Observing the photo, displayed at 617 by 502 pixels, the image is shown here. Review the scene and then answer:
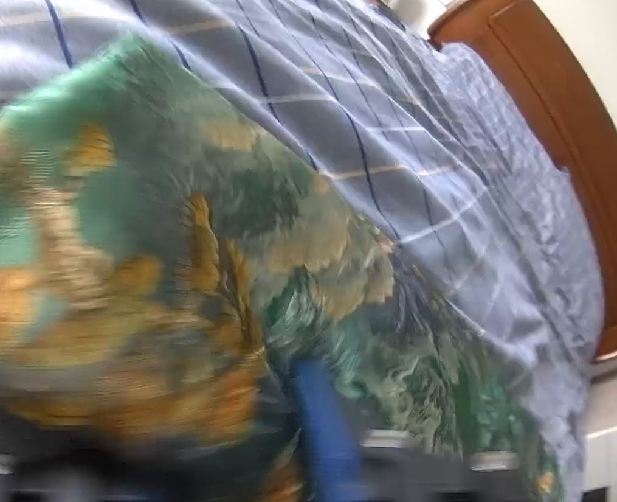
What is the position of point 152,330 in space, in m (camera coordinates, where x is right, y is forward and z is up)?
(-0.033, 0.074, -0.017)

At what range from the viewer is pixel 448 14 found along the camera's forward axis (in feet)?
4.690

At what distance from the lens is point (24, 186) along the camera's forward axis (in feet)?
0.212

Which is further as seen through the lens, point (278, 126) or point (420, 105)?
point (420, 105)

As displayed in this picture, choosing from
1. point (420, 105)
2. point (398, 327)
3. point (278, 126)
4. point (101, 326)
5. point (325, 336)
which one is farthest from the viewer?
point (420, 105)

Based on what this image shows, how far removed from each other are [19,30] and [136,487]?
162mm

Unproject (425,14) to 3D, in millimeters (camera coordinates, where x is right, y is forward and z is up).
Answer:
(654, 1598, 1199)

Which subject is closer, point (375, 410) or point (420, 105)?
point (375, 410)

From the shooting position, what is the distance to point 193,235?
9.3 centimetres

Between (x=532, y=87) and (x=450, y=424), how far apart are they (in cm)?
172.3

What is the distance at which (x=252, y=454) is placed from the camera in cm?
8.2

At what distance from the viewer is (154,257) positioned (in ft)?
0.268

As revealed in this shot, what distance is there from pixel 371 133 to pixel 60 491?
26.1 cm

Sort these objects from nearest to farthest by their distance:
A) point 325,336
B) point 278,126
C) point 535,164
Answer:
point 325,336, point 278,126, point 535,164

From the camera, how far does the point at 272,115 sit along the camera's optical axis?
192 millimetres

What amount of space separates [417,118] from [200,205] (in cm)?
39.1

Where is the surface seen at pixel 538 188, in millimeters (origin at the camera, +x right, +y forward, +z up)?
(859, 1193, 236)

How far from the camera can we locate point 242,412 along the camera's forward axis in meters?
0.082

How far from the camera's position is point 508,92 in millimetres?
1397

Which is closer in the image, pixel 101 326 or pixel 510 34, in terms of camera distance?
pixel 101 326

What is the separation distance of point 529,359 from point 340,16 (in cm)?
46.8

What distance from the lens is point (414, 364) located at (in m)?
0.144

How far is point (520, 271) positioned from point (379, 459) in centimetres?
64.1
